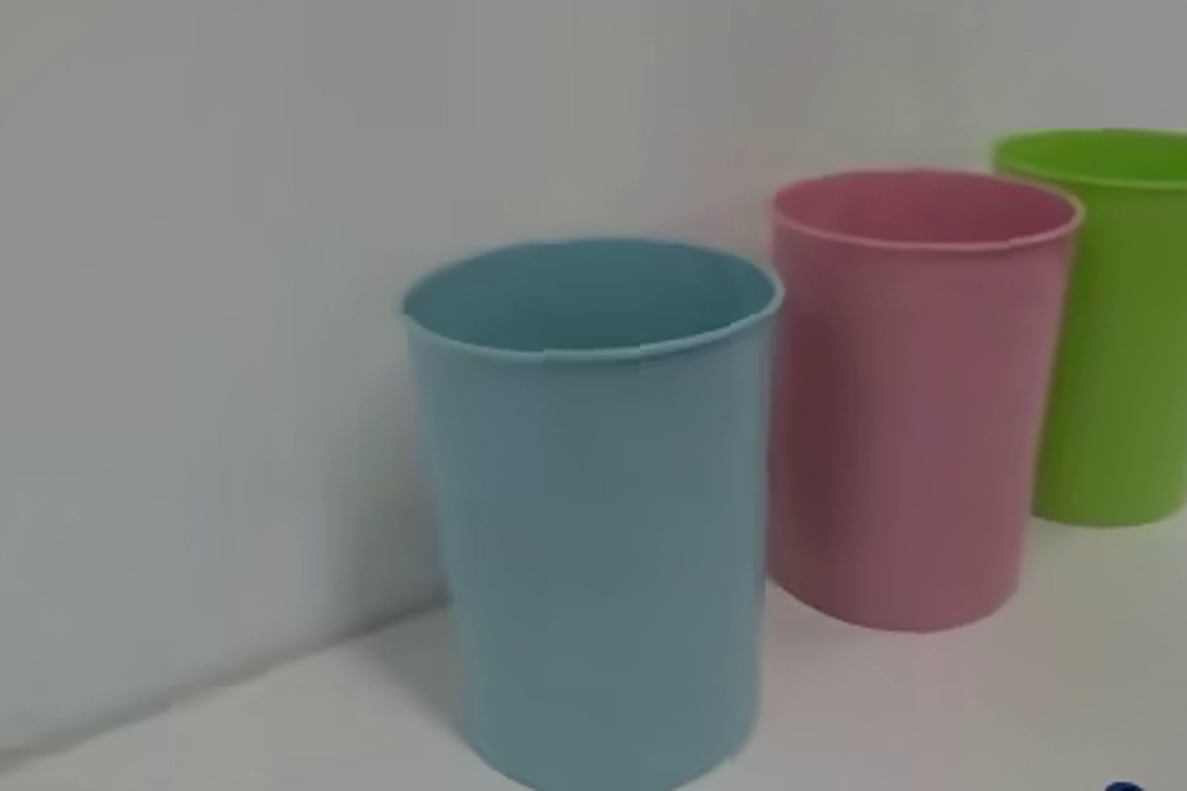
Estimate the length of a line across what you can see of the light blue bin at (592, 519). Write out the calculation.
True size ≈ 14.3 cm
Edges: (437, 519), (763, 519)
Size in pixels = 763 - 437 = 326 px
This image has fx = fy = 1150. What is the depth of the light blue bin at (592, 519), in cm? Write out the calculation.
Depth = focal length * true size / size in pixels = 1150 * 14.3 / 326 = 50.4 cm
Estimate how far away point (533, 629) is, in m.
0.49
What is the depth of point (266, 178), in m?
0.53
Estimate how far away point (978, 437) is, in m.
0.60
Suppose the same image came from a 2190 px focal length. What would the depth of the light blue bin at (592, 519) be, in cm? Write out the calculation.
Depth = focal length * true size / size in pixels = 2190 * 14.3 / 326 = 96.1 cm
